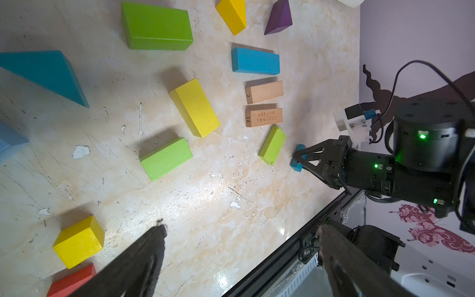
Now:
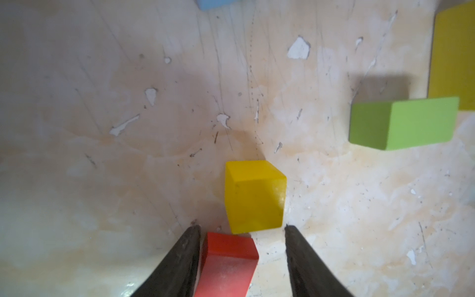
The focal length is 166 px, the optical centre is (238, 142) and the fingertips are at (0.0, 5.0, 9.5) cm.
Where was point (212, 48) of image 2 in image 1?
[11, 182]
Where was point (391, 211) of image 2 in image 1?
[205, 192]
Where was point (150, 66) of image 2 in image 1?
out of view
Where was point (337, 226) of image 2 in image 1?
[170, 218]
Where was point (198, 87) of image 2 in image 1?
[13, 206]
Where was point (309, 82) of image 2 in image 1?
[99, 162]
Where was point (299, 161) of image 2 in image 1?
[119, 203]
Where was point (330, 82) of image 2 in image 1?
[116, 155]
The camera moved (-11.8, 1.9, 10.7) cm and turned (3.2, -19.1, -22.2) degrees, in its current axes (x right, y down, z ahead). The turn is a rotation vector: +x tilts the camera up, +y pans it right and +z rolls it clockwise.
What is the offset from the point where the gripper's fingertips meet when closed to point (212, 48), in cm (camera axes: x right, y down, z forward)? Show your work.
Match in image 1: (11, 182)
Lens distortion: small
Corrected for the turn = (11, 182) rotated by (-3.2, 19.1, 22.2) degrees = (122, 124)
Shift in x = 122 - 212 = -90 px
Pixels from centre = 122 - 238 = -116 px
Depth = (focal length * move right - pixels from centre * move ahead) / shift = (166 * (-11.8) - (-116) * 10.7) / (-90) = (-1958.8 - (-1241.2)) / (-90) = -717.6 / (-90) = 8.0 cm
Right of the camera: about -1.3 cm
Down from the camera: about -4.2 cm
From the fingertips = (right, down, depth) - fingertips = (-1.3, -4.2, 8.0) - (0.0, 5.0, 9.5) = (-1.3, -9.2, -1.5) cm
Between the fingers? no
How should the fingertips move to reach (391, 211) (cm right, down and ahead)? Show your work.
Match in image 1: (205, 192)
Lens distortion: small
Corrected for the turn = (205, 192) rotated by (-3.2, 19.1, 22.2) degrees = (241, 195)
Shift in x = 241 - 391 = -150 px
Pixels from centre = 241 - 238 = 3 px
Depth = (focal length * move right - pixels from centre * move ahead) / shift = (166 * (-11.8) - 3 * 10.7) / (-150) = (-1958.8 - 32.1) / (-150) = -1990.9 / (-150) = 13.3 cm
Right of the camera: about 12.3 cm
Down from the camera: about 5.2 cm
From the fingertips = (right, down, depth) - fingertips = (12.3, 5.2, 13.3) - (0.0, 5.0, 9.5) = (12.3, 0.2, 3.8) cm
Between the fingers? no
